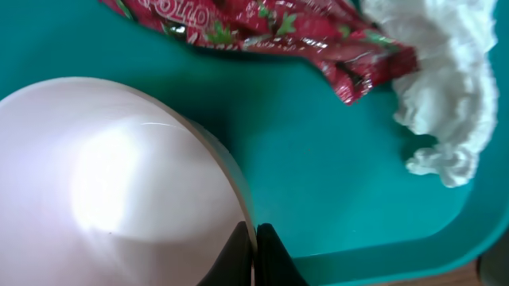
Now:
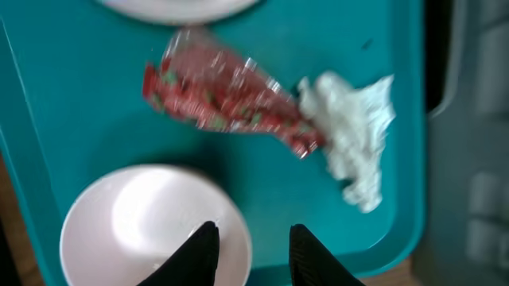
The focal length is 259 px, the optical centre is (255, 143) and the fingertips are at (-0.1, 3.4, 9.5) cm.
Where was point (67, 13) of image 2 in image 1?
out of view
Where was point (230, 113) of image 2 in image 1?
[242, 13]
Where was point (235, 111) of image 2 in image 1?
[250, 10]
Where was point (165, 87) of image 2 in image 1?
out of view
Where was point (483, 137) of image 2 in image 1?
out of view
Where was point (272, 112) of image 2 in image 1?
[317, 11]
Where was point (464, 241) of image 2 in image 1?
out of view
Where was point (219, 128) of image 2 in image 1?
[223, 43]
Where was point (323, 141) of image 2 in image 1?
[402, 67]
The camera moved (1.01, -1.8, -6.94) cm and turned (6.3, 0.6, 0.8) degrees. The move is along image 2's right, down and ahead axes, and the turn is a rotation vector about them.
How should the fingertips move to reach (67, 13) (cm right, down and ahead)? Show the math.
Match in image 1: out of view, so can't triangulate
Estimated depth ≈ 17.8 cm
Right of the camera ≈ -13.1 cm
Down from the camera ≈ -9.1 cm
From the fingertips = (right, down, depth) - fingertips = (-13.1, -9.1, 17.8) - (-0.1, 3.4, 9.5) = (-13.0, -12.5, 8.3) cm
Between the fingers? no
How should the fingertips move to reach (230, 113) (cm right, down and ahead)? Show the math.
Match in image 1: (242, 13)
Lens distortion: small
Corrected for the turn = (242, 13) rotated by (-6.3, -0.6, -0.8) degrees = (238, 47)
Disparity in y = 47 - 113 = -66 px
Pixels from centre = 47 - 143 = -96 px
Depth = (focal length · move down - pixels from centre · move ahead) / disparity = (259 · (-1.8) - (-96) · (-6.94)) / (-66) = (-466.2 - 666.24) / (-66) = -1132.44 / (-66) = 17.2 cm
Right of the camera = (x - centre x) · depth / focal length = (230 - 255) · 17.2 / 259 = -1.7 cm
Down from the camera = (y - centre y) · depth / focal length = (113 - 143) · 17.2 / 259 = -2.0 cm
From the fingertips = (right, down, depth) - fingertips = (-1.7, -2.0, 17.2) - (-0.1, 3.4, 9.5) = (-1.6, -5.4, 7.7) cm
Between the fingers? no
